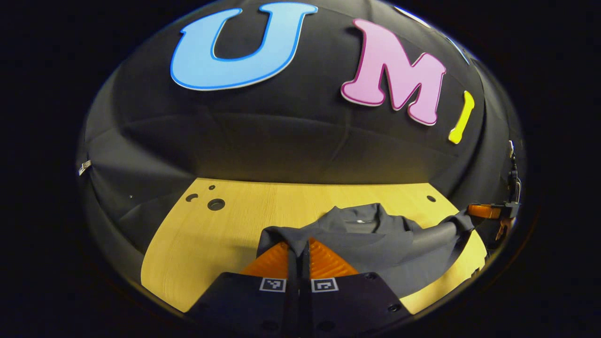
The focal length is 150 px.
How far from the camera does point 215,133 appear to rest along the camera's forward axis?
1.105 feet

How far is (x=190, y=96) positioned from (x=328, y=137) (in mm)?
377

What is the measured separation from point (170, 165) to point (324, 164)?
53.2 cm

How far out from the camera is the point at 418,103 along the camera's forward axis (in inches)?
11.29

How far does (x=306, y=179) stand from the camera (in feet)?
1.63

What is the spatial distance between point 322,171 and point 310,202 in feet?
0.39

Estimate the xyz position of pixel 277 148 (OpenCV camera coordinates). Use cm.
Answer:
(-6.0, -7.3, 39.5)

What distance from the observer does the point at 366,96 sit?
29.4 centimetres

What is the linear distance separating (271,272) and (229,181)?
47.1 cm

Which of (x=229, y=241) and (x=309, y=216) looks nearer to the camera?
(x=229, y=241)

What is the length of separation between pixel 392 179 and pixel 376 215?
0.719 feet

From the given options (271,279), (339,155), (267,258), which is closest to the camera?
(271,279)

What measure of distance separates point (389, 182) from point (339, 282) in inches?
23.14

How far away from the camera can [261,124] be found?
0.34m

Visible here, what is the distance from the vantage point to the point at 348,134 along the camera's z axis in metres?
0.37

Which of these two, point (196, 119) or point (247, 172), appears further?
point (247, 172)

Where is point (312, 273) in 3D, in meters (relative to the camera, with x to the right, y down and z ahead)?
(0.008, 0.074, 0.077)

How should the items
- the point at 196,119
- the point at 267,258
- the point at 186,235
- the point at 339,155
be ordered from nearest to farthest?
the point at 267,258
the point at 186,235
the point at 196,119
the point at 339,155

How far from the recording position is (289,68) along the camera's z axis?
9.67 inches

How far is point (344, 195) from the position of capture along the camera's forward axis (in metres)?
0.48

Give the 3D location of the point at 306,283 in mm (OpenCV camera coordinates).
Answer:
(4, 73, 64)

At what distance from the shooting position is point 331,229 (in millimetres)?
351

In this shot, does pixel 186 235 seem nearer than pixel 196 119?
Yes
